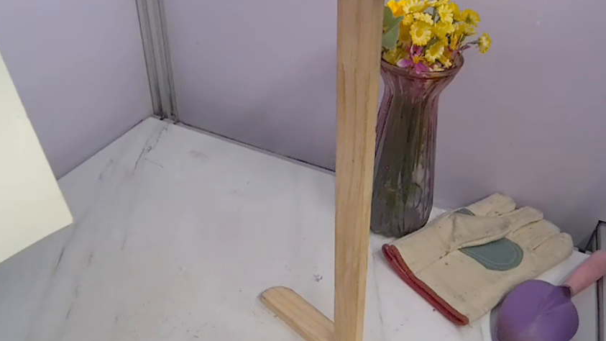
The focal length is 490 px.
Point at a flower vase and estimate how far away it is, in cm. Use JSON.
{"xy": [406, 125], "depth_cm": 56.2}
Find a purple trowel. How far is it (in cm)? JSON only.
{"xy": [535, 320], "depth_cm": 51.2}
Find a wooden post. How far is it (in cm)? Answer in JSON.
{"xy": [353, 257], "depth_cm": 41.5}
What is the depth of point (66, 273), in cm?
56.3
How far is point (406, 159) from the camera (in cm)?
58.2
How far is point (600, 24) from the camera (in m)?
0.553
